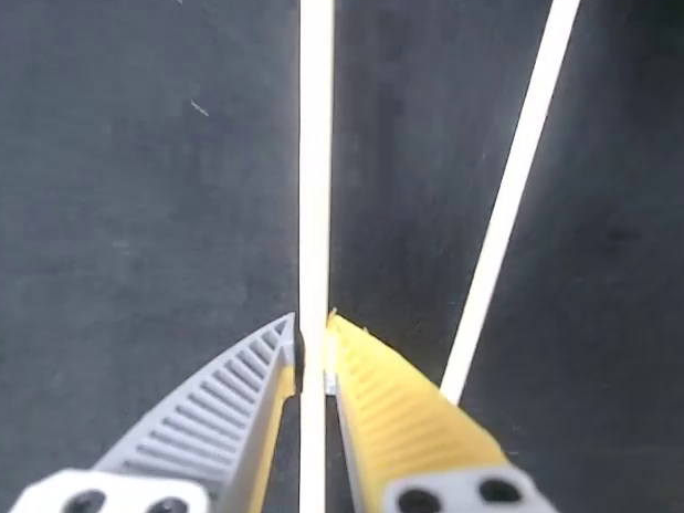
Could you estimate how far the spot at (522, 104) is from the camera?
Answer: 17 centimetres
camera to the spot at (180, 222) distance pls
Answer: 18 centimetres
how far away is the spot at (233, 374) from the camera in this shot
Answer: 11 centimetres
